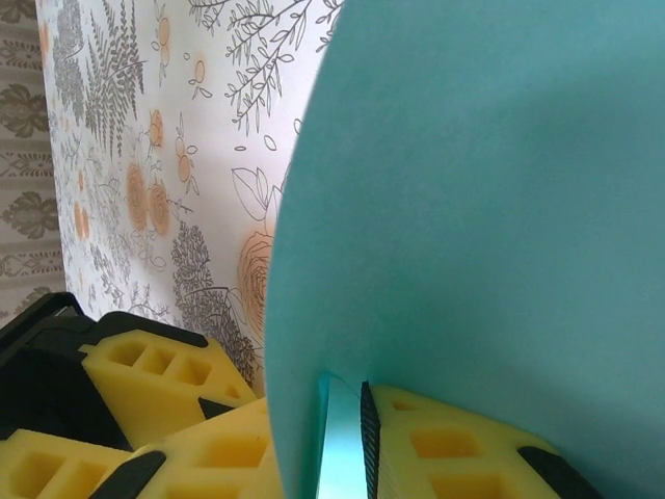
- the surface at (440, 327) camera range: 8 centimeters
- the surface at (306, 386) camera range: 8 centimeters
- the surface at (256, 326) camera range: 14 centimeters
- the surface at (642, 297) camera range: 6 centimeters
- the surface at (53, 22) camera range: 38 centimeters
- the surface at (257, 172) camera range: 13 centimeters
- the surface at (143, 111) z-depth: 21 centimeters
